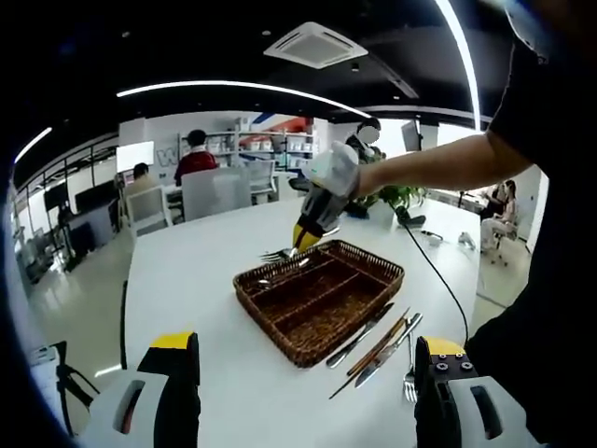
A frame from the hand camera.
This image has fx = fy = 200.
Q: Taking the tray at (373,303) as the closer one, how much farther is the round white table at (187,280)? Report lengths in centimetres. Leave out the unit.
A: 10.4
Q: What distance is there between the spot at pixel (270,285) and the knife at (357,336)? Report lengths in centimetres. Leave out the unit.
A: 22.8
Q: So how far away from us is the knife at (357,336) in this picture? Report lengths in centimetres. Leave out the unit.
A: 33.6
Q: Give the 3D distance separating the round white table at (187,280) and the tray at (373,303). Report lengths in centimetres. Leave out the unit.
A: 47.8
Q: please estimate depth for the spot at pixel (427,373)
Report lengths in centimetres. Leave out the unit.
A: 6.5
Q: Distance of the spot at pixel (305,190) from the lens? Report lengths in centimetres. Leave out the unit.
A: 212.0
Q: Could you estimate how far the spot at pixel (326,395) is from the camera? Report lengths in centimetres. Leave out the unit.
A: 22.8
